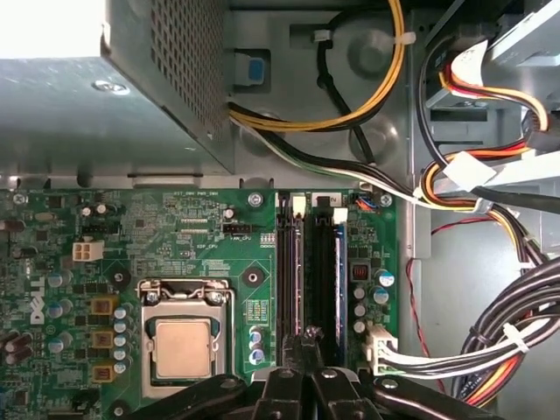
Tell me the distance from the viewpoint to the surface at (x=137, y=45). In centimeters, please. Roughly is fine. about 7 cm
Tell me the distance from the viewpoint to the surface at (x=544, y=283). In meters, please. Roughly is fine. about 0.14 m
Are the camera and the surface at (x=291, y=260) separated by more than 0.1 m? yes
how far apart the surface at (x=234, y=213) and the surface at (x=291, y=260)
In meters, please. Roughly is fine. about 0.04 m
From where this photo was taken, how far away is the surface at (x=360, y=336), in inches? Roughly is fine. about 7 in
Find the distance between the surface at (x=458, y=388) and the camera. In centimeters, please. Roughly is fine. about 15 cm
